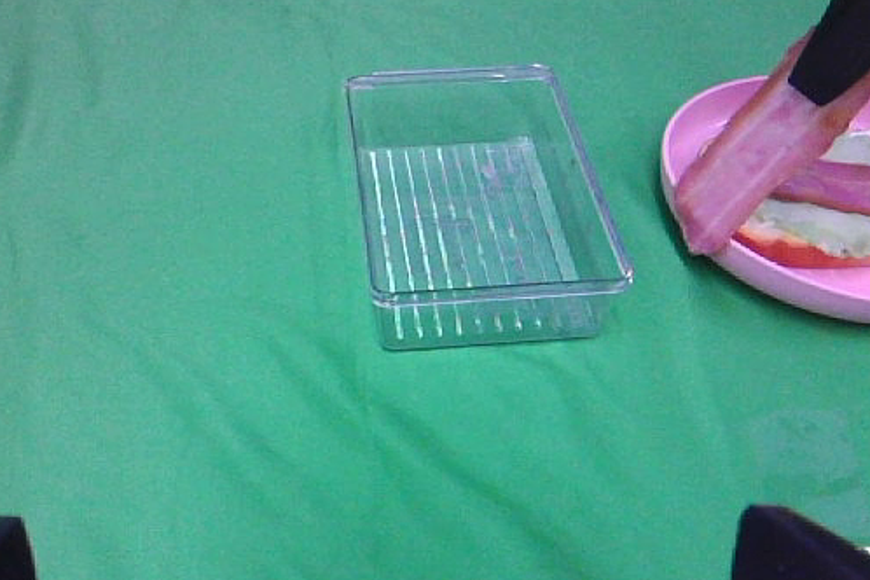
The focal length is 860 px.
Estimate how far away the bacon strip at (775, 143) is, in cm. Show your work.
Physical span ~ 4.4 cm
Edge pixels: (738, 112), (803, 167)
Span in the image = sqrt((803 - 738)**2 + (167 - 112)**2) = 85 px
Depth = focal length * physical span / span in the image = 860 * 4.4 / 85 = 44.5 cm
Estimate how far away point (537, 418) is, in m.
0.435
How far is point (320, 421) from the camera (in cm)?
43.0
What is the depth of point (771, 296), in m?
0.491
